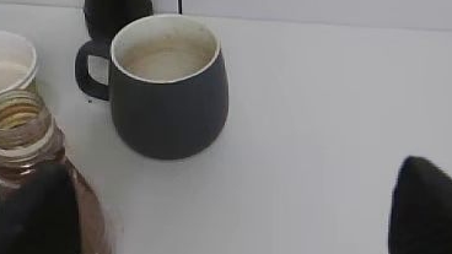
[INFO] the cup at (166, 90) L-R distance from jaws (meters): left by 0.043
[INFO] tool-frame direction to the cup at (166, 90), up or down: down
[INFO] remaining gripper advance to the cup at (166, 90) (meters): 0.262
